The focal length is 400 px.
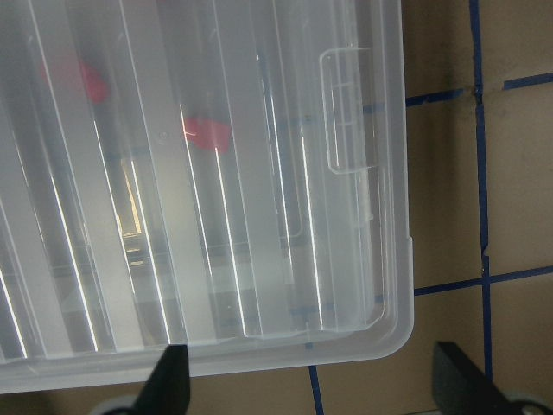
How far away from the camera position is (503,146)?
47.0cm

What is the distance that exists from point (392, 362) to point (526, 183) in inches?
11.28

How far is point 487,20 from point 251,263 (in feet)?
1.20

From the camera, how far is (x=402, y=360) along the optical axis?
540 mm

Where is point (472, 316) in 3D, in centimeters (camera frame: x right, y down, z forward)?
(25.1, 14.8, 52.5)

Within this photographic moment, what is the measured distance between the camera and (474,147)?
46.9 centimetres

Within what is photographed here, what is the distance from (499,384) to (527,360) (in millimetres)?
51

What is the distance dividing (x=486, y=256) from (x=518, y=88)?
204 mm

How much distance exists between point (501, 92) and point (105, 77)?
1.361 ft

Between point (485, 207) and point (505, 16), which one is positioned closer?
point (505, 16)

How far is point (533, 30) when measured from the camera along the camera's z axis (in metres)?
0.44

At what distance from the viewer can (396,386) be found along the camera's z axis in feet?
1.80

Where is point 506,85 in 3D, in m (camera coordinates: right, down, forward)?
(0.256, -0.136, 0.452)

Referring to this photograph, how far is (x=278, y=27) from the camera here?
312 mm

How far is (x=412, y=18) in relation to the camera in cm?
43.3

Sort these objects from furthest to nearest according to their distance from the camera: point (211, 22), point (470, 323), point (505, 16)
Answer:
point (470, 323) → point (505, 16) → point (211, 22)

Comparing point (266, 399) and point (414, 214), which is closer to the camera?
point (414, 214)

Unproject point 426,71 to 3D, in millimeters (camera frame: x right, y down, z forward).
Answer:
(162, -149, 446)

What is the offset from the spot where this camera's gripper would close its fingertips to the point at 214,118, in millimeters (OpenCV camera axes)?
(-66, -132, 173)

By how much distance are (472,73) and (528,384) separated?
1.416ft

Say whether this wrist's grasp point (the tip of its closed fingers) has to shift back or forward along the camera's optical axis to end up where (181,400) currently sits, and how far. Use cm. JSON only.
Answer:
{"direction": "back", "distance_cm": 2.5}

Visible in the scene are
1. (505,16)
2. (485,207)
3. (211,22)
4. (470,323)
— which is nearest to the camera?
(211,22)

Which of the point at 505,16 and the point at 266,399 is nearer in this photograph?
the point at 505,16

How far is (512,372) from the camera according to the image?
1.799 ft

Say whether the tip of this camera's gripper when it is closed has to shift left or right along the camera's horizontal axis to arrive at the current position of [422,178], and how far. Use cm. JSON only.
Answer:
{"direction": "right", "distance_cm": 15.7}

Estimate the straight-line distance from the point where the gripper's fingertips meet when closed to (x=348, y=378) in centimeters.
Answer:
43.1

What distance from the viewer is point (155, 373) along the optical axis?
123 mm
